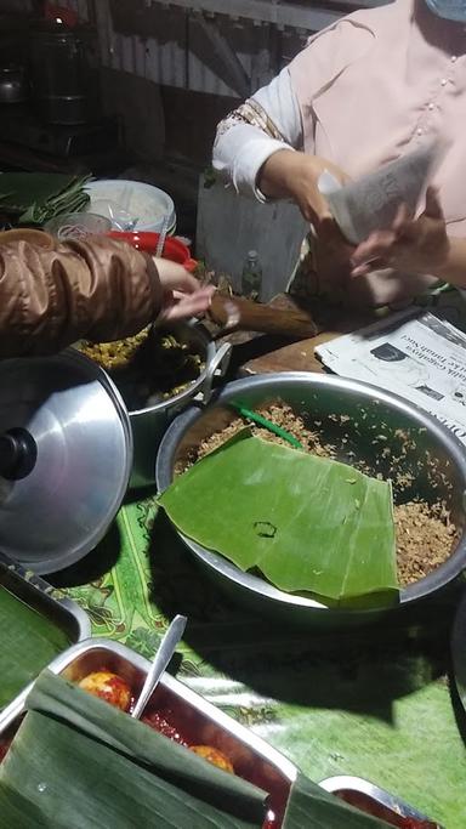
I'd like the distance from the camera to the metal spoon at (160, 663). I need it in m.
1.13 meters.

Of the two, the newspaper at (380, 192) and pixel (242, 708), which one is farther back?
The newspaper at (380, 192).

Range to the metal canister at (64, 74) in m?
2.66 meters.

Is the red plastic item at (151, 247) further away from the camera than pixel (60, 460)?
Yes.

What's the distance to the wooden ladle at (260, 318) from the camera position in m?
1.56 meters.

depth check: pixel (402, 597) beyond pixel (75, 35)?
No.

